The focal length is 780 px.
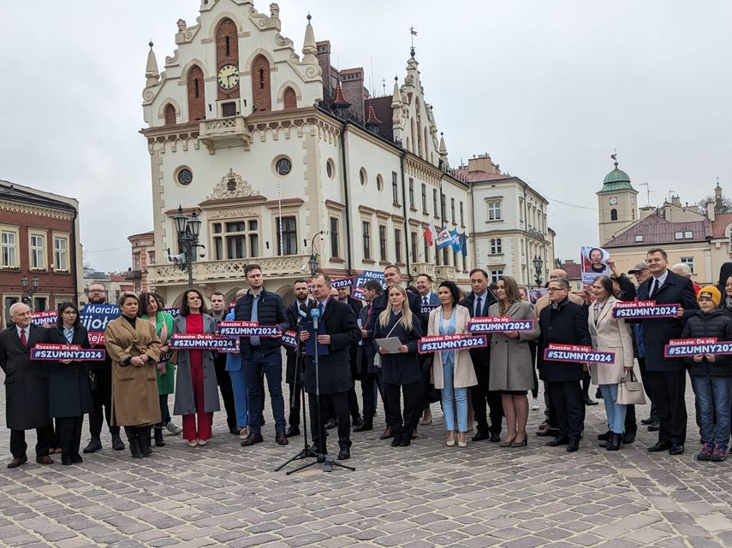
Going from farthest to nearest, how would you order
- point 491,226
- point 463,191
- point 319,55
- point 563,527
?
point 491,226 > point 463,191 > point 319,55 > point 563,527

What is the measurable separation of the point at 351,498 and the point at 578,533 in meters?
2.13

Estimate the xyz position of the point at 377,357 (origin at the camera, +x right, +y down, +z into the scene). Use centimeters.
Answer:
(16, 109, 1016)

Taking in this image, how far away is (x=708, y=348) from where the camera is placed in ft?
26.0

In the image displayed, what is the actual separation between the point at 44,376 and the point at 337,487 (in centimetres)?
398

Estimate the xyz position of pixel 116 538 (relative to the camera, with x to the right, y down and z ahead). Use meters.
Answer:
(-1.93, 2.05, 6.15)

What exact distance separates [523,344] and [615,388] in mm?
1169

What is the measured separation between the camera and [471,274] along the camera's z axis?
1006 centimetres

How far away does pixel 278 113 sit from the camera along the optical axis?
1352 inches

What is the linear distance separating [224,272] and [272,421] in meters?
22.8

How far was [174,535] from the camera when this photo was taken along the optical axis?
20.1ft

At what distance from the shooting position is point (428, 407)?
37.1ft

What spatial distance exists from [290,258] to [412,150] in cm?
1659

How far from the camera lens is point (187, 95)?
36.2m

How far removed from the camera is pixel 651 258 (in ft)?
28.5

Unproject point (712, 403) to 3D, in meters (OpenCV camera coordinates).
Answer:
(3.66, 1.38, 8.17)

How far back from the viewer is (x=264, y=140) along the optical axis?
35.0 meters

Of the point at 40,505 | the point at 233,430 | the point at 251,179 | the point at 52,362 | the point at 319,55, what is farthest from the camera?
the point at 319,55

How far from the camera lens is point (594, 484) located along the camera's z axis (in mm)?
7156

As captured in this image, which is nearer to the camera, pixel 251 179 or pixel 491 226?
pixel 251 179

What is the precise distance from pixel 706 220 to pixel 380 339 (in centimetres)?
6798

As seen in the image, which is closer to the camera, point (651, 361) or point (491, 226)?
point (651, 361)

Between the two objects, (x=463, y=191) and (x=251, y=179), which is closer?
(x=251, y=179)
